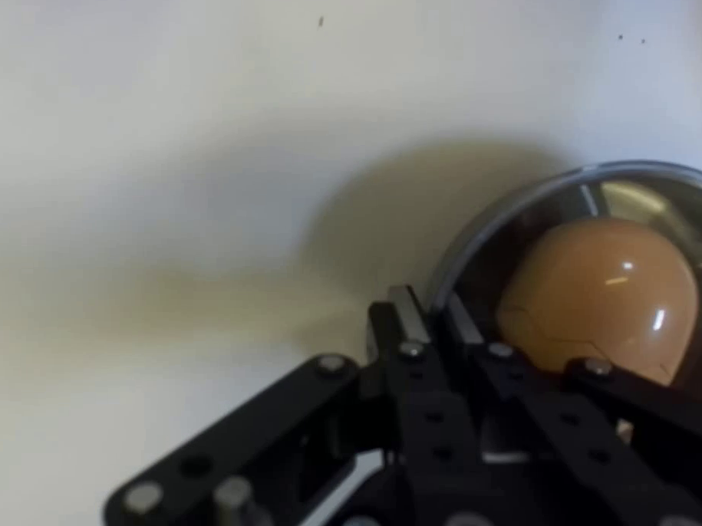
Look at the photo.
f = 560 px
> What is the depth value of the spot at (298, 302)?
About 17.9 cm
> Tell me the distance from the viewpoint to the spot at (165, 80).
About 16.2 cm
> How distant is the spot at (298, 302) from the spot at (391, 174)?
About 5.0 cm
